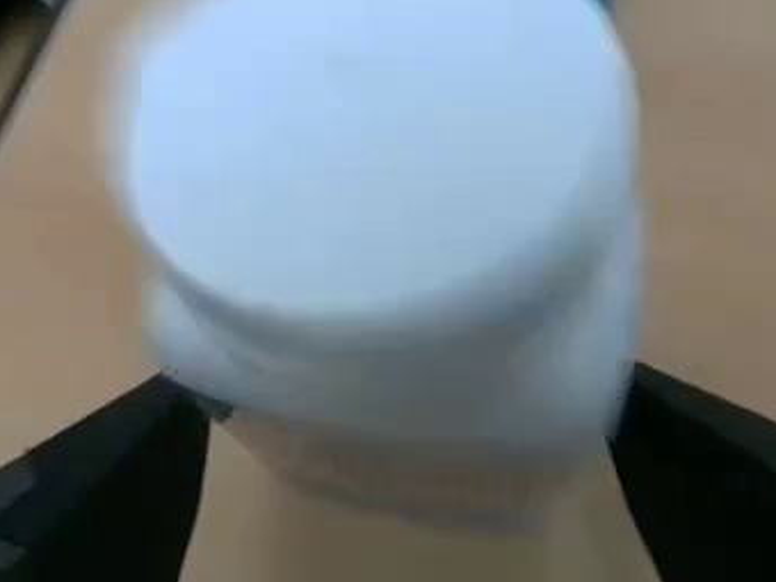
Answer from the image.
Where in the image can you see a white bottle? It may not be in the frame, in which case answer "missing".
(382,195)

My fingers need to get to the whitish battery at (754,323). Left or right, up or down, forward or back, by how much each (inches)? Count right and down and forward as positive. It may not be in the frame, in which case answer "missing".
missing

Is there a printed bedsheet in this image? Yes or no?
No

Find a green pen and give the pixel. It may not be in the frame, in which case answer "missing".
missing

